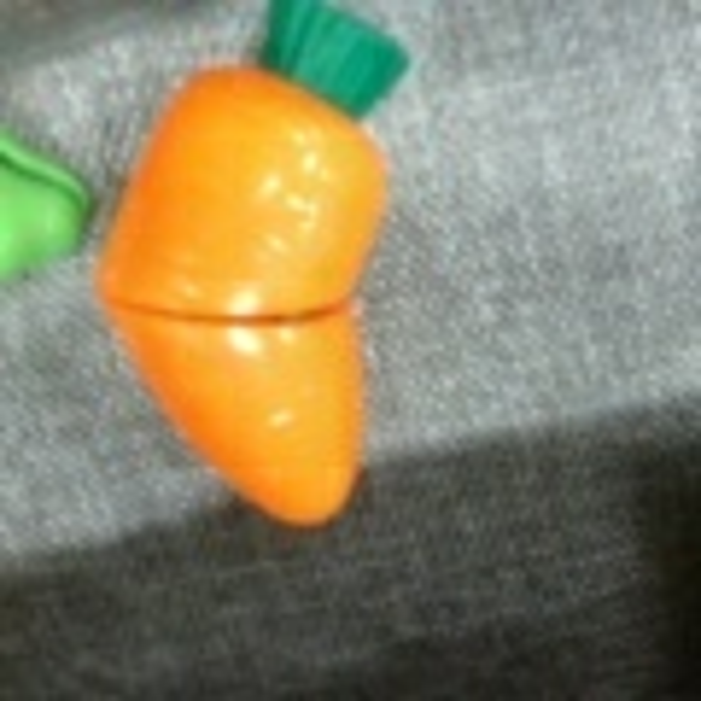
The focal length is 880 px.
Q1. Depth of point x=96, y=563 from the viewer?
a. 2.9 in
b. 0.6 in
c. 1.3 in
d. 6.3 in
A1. d.

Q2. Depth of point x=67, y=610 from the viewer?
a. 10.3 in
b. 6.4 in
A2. b.

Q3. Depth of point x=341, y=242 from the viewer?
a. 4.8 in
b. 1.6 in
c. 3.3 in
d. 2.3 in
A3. a.

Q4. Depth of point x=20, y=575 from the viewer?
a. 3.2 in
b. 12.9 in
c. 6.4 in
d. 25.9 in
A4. c.

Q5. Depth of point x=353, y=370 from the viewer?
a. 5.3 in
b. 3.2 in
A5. a.

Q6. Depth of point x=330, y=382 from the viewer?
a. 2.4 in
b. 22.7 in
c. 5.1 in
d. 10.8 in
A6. c.

